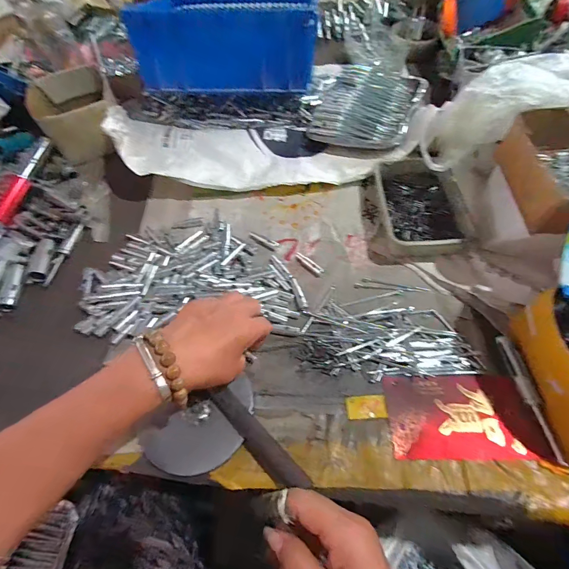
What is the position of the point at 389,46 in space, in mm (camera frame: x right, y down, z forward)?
(257, -585, 788)

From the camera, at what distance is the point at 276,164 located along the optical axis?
0.59 m

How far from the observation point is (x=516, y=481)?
32.7 cm

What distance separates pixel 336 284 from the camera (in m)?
0.47

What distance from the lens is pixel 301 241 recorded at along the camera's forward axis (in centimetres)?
51.2

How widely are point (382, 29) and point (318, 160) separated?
1.785 feet

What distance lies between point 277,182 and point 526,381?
0.45 meters

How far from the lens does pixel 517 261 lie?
0.49 m

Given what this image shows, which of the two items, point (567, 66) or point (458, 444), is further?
point (567, 66)

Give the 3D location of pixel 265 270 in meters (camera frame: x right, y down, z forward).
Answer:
(-0.027, -0.021, 0.474)

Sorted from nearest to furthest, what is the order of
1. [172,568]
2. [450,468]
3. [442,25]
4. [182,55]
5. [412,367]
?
[450,468] < [412,367] < [172,568] < [182,55] < [442,25]

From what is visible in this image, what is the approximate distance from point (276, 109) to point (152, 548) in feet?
2.46

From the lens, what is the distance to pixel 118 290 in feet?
1.54

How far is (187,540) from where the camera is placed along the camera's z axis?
459 mm

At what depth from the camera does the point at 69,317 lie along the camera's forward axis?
458 mm

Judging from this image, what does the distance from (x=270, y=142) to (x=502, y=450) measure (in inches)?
23.13

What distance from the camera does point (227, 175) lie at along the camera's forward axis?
57.7 cm

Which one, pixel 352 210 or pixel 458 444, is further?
pixel 352 210

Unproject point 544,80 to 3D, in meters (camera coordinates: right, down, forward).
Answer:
(0.324, -0.255, 0.396)

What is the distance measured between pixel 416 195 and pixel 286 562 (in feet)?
1.63

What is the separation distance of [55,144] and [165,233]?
0.28m

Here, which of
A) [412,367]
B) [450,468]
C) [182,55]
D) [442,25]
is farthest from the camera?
[442,25]

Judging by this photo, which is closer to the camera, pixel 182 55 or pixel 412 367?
pixel 412 367
